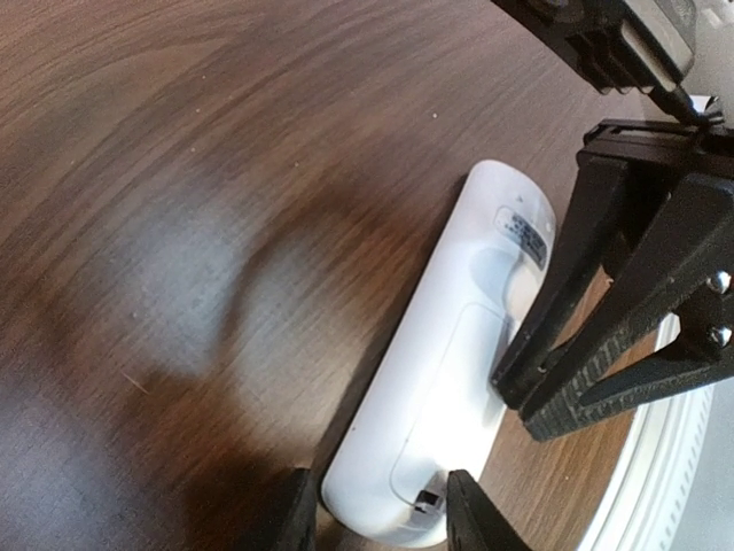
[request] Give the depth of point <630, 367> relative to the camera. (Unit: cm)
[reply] 9.6 cm
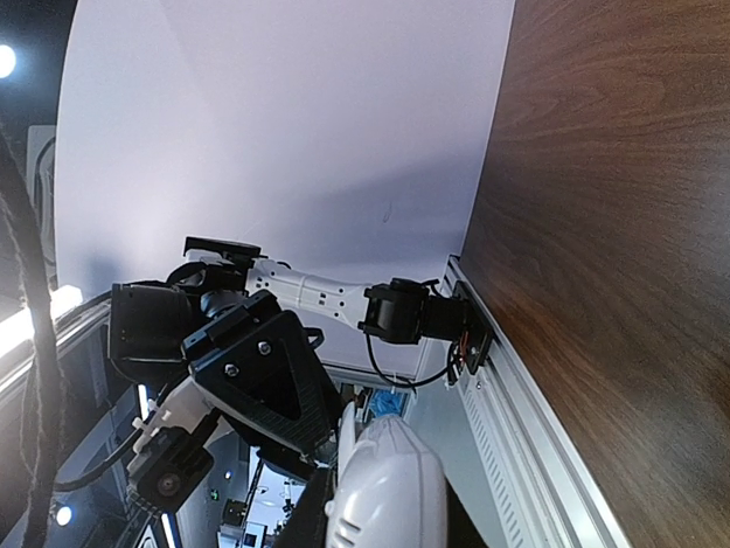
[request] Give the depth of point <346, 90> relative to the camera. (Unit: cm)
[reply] 66.0 cm
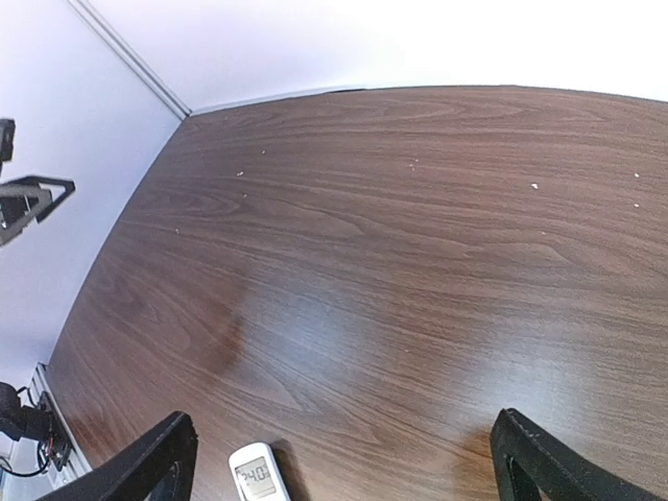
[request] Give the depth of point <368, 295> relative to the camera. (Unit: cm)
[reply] 33.2 cm
